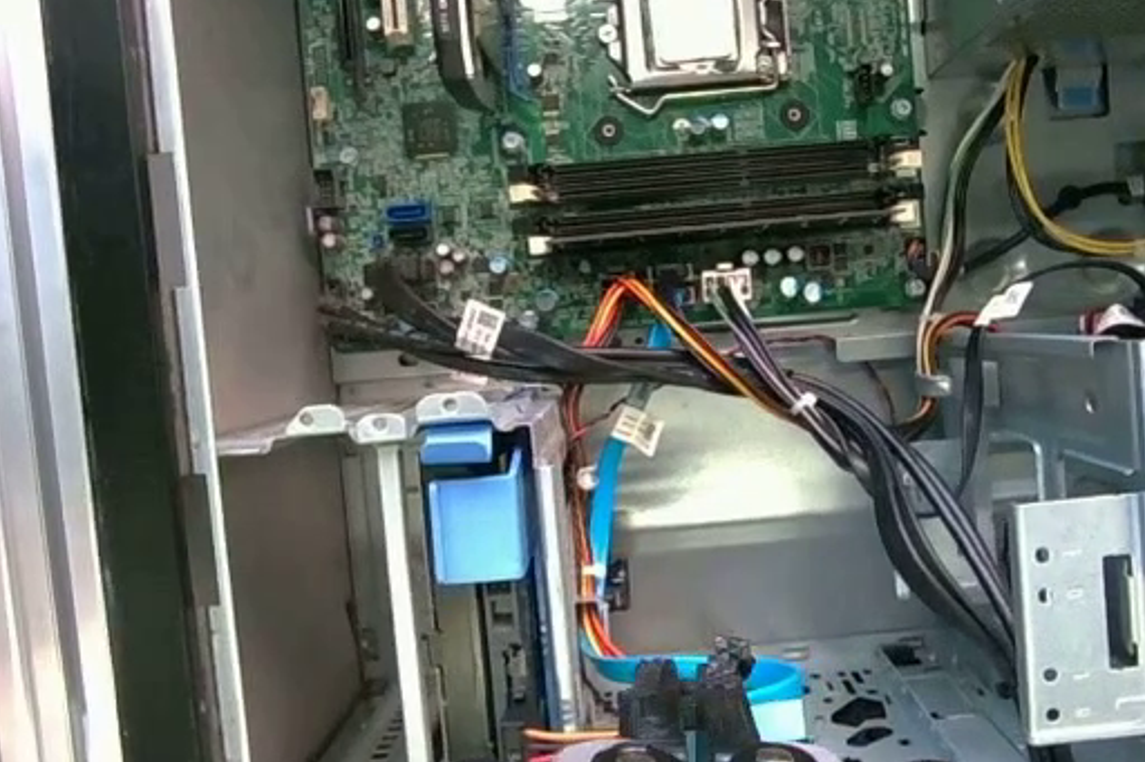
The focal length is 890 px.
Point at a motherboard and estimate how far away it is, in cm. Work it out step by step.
Location: (607, 30)
Edge pixels: (305, 71), (911, 71)
Size in the image = 911 - 305 = 606 px
Actual size ≈ 24.5 cm
Distance from the camera = focal length × actual size / size in the image = 890 × 24.5 / 606 = 36.0 cm
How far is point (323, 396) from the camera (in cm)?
35.1
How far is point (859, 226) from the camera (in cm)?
35.8
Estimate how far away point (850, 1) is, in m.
0.355
